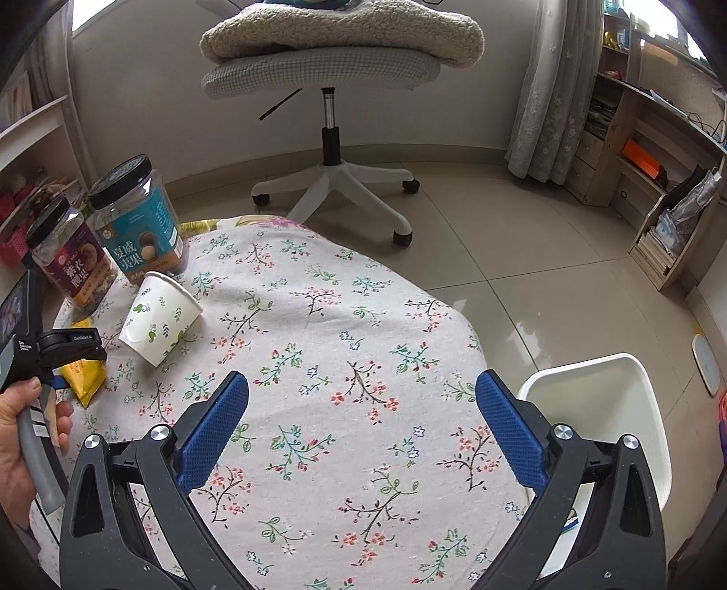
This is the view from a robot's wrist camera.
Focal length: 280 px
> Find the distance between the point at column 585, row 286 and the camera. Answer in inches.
Around 26.8 in.
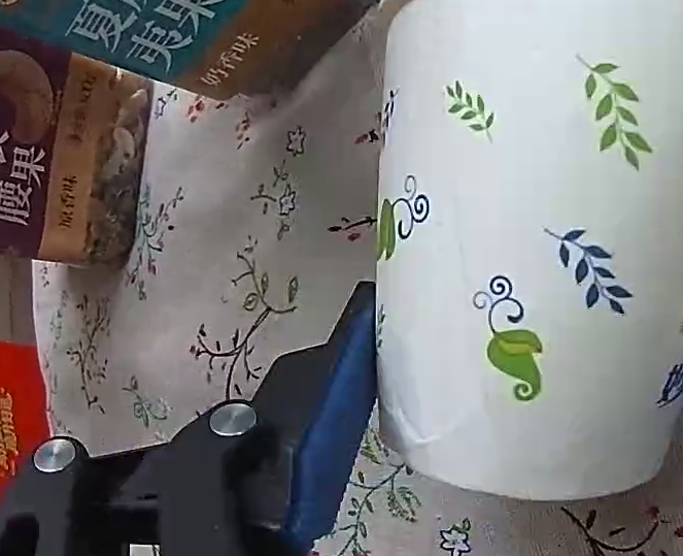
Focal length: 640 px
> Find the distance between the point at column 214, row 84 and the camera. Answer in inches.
Around 7.7 in.
